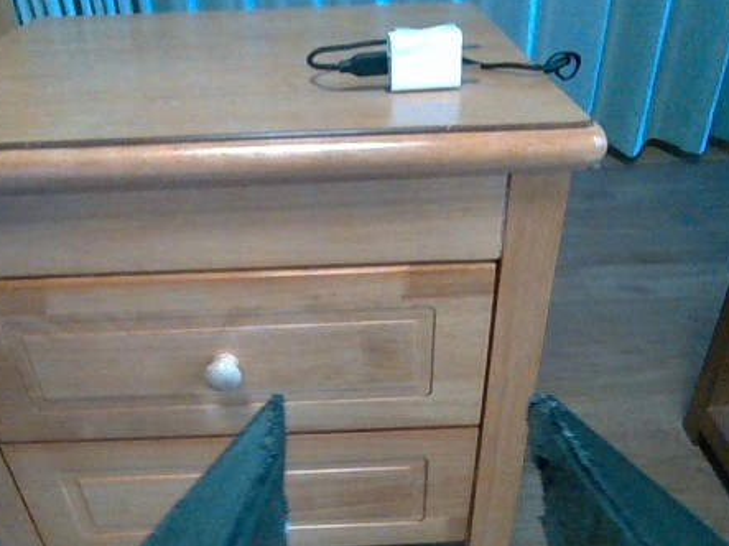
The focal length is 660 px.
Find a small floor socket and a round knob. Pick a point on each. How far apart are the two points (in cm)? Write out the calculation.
Small floor socket: pixel (422, 55), depth: about 42.0 cm
Round knob: pixel (221, 372), depth: about 44.8 cm
Gap across the image: about 24.8 cm
Depth gap = 44.8 - 42.0 = 2.8 cm
Straight-line distance = sqrt(gap across the image^2 + depth gap^2) = sqrt(24.8^2 + 2.8^2) = 25.0 cm
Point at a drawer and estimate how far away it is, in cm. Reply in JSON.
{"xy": [367, 347], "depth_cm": 45.4}
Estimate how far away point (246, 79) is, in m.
0.469
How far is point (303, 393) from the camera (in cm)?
47.8
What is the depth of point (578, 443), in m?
0.085
